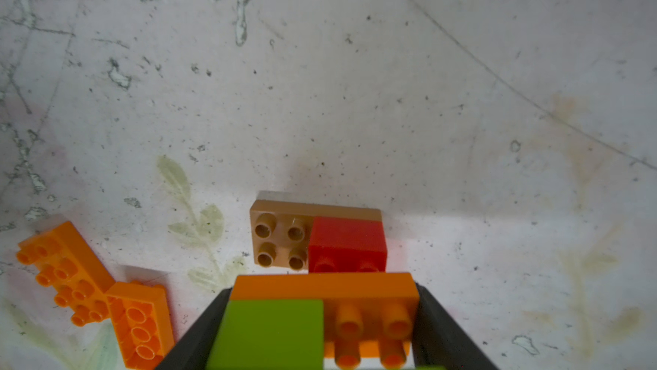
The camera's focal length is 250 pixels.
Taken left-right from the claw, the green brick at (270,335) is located 1.5 cm left.
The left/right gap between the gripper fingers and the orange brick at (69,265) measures 15.0 cm left.
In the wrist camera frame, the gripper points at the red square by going up.
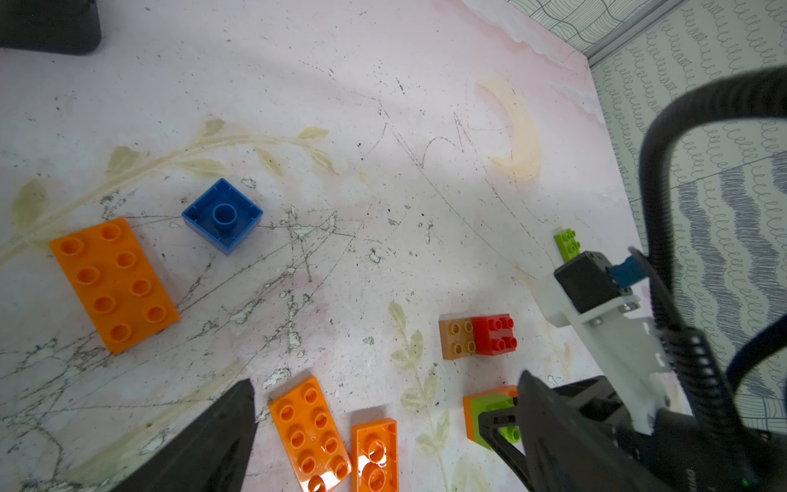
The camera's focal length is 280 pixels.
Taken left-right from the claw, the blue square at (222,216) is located 10.4 cm left.
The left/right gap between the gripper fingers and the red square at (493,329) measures 9.4 cm right.
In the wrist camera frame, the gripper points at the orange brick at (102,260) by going up.
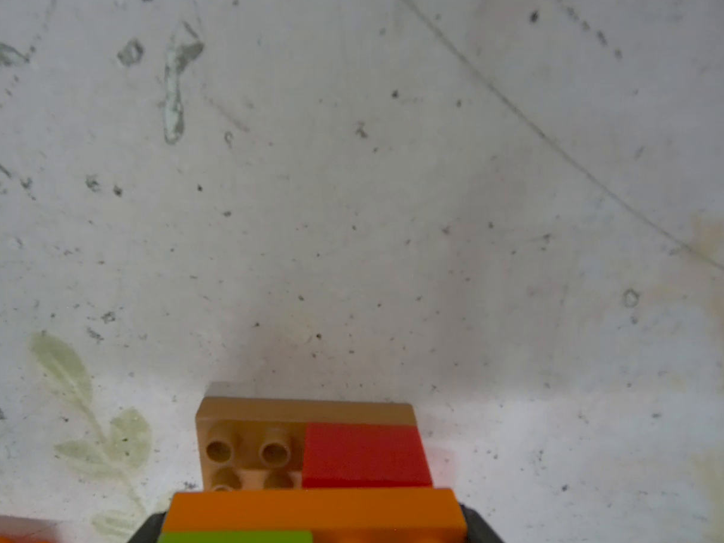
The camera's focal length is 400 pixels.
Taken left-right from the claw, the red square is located 1.2 cm right.
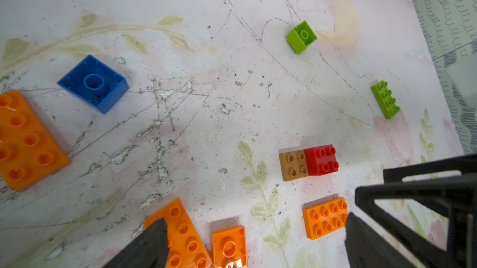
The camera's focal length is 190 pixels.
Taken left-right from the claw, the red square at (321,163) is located 7.7 cm right.
